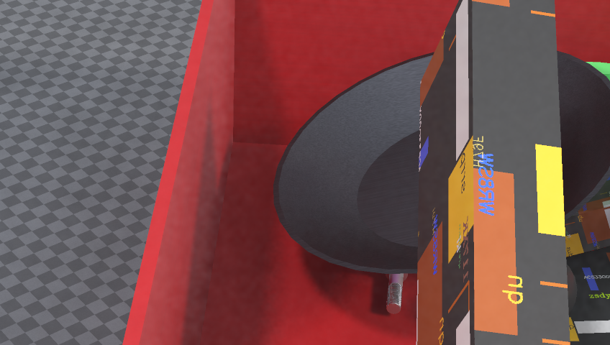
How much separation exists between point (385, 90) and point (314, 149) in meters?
0.058

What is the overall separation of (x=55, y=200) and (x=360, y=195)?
0.197 m

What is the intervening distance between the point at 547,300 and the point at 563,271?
0.015 meters

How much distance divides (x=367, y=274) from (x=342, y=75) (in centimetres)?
13.6

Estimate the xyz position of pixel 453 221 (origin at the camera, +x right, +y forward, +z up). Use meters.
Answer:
(0.061, 0.570, -0.020)

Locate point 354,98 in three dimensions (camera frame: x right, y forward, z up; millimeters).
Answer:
(28, 774, 41)

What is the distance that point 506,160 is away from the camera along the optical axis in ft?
1.820

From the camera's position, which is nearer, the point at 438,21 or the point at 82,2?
the point at 438,21

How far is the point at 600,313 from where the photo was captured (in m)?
0.732

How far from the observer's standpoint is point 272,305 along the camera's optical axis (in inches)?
29.33

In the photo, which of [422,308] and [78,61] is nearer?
[422,308]

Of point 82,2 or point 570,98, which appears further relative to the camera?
point 82,2

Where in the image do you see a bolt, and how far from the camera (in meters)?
(395, 292), 0.742 meters

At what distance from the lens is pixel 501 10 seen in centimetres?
59.3

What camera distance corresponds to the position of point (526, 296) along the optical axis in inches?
20.71

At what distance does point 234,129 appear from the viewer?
2.838ft

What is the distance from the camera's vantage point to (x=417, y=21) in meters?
0.814

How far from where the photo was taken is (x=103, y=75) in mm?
935
